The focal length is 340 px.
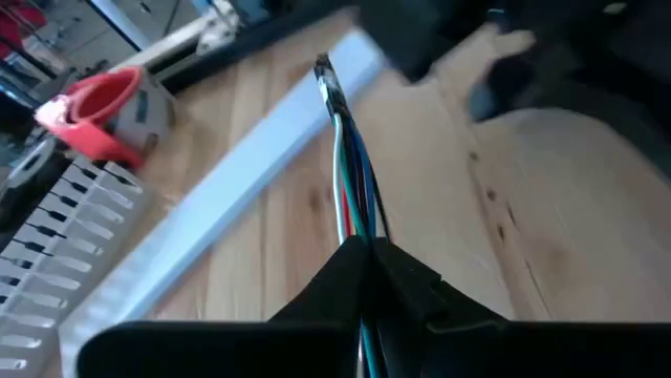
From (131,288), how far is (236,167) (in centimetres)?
11.7

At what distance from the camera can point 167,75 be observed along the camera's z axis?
40.1 cm

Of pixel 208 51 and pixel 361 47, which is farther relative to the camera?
pixel 208 51

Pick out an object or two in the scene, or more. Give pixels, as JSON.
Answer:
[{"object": "cables", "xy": [347, 158]}]

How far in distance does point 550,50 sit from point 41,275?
0.33 meters

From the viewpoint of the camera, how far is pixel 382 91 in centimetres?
25.2

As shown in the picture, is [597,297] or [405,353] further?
[597,297]

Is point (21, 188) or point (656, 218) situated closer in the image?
point (656, 218)

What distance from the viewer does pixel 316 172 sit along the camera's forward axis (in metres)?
0.24

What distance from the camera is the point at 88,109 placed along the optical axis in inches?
14.01

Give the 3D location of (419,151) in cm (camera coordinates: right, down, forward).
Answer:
(5.0, -2.4, 20.8)

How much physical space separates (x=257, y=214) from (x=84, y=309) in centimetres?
15.9

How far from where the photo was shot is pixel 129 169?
0.34 meters

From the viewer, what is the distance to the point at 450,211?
0.585 feet

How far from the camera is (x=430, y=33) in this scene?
101 mm

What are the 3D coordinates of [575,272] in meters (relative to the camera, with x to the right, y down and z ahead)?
(0.099, 0.034, 0.140)

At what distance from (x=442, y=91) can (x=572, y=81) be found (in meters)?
0.12

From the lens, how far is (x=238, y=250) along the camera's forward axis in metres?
0.23
